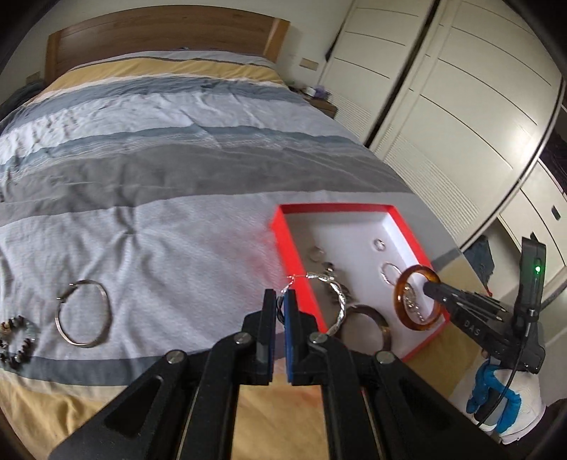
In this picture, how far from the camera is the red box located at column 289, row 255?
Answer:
It's 0.218 meters away.
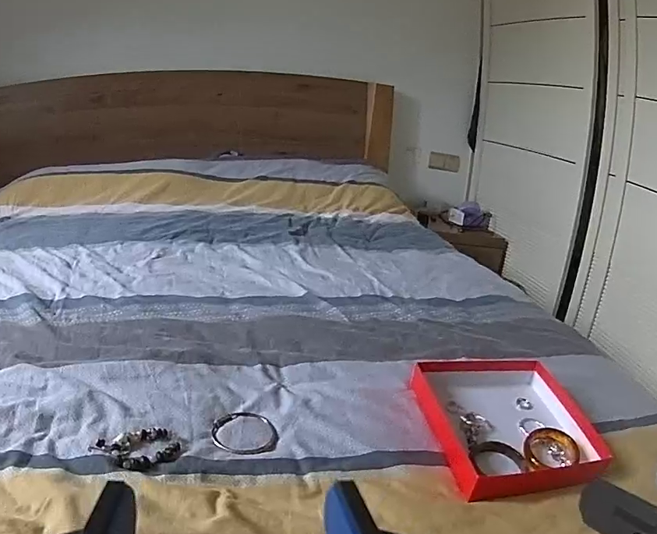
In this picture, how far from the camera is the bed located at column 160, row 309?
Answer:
It's 0.754 meters away.
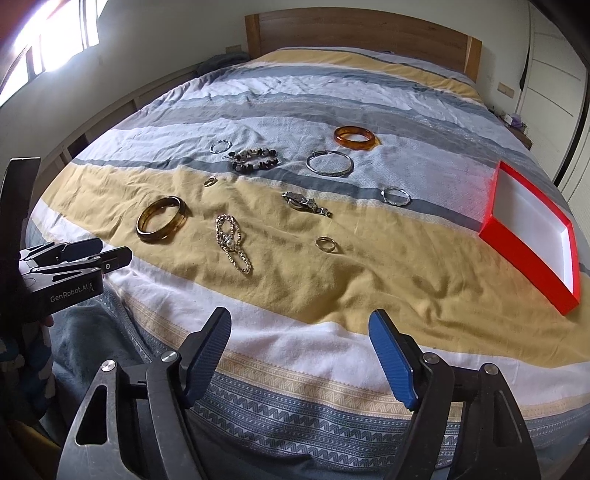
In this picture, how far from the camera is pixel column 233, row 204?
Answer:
It's 0.259 meters away.
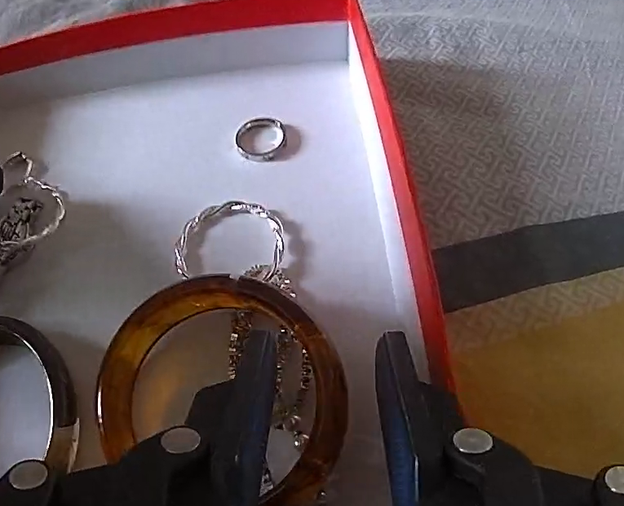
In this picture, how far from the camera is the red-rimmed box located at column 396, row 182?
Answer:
It's 0.143 meters away.
